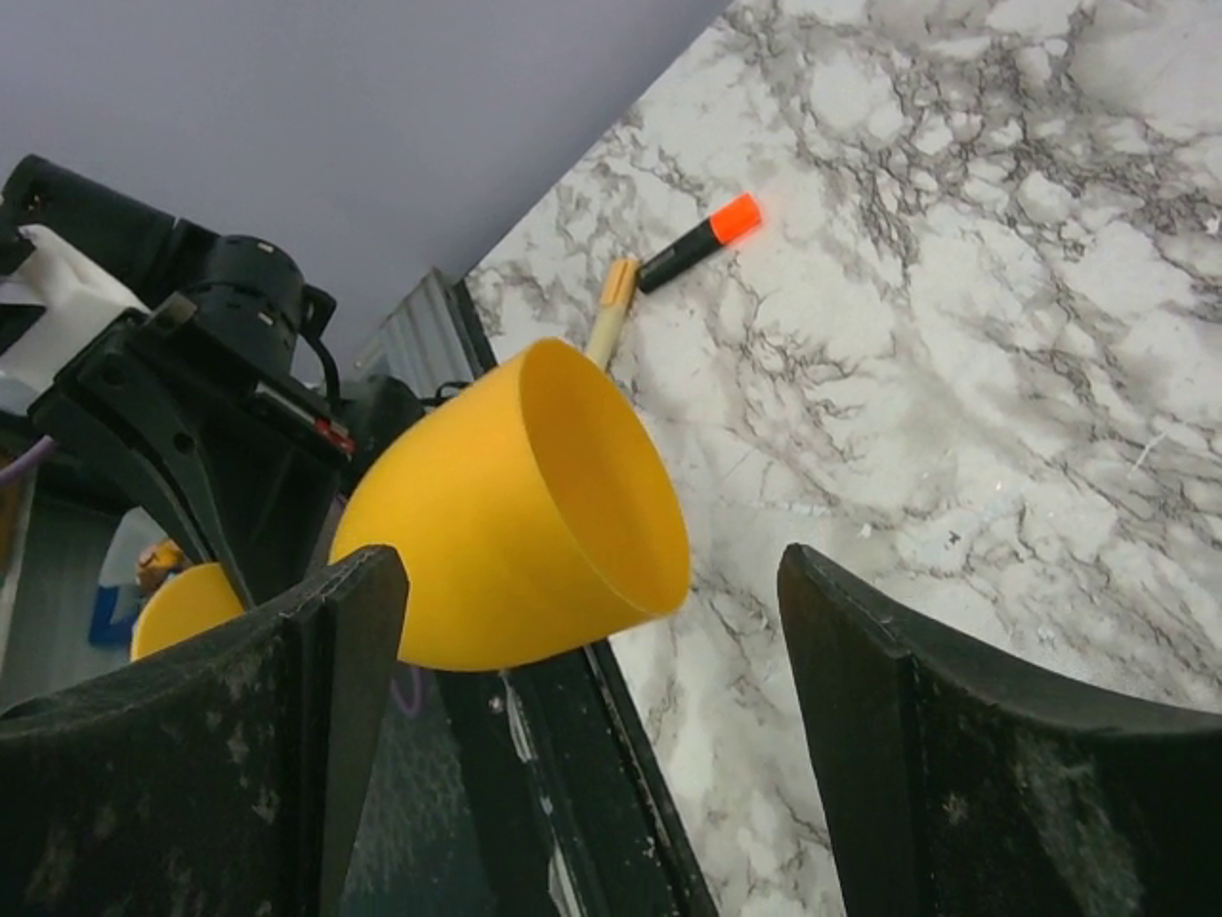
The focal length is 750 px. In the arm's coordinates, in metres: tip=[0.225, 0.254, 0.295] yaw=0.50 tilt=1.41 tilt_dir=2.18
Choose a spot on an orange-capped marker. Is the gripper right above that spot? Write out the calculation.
Orange-capped marker: pixel (736, 218)
Going straight down, the gripper lands at: (953, 739)
Error right in the picture ≈ -0.066 m
Error up in the picture ≈ 0.362 m
Picture right, in the arm's axes = (cos(yaw), sin(yaw)) = (cos(0.50), sin(0.50)) = (0.878, 0.479)
Picture up, in the arm's axes = (-sin(yaw), cos(yaw)) = (-0.479, 0.878)
Move = error right × picture right + error up × picture up = -0.066 × (0.878, 0.479) + 0.362 × (-0.479, 0.878) = (-0.231, 0.286) m
Goal = tip + move = (0.225, 0.254) + (-0.231, 0.286) = (-0.006, 0.540) m
Length of the move = √((-0.231)² + 0.286²) = 0.368 m
Lined up (within 0.02 m)? 0.368 ≥ 0.02, so no
